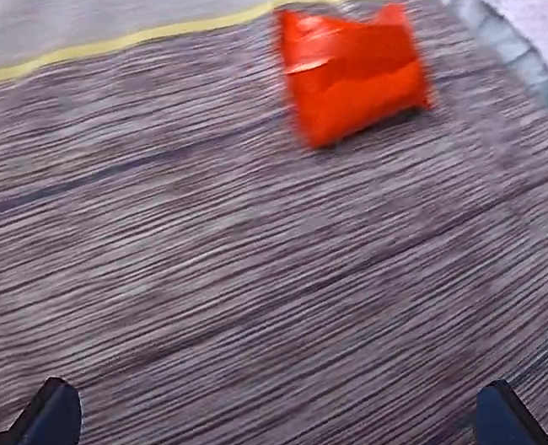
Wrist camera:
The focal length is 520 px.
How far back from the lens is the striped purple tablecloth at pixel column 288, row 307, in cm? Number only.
19.9
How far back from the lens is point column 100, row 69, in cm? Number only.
25.4
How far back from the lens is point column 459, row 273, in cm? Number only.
22.2
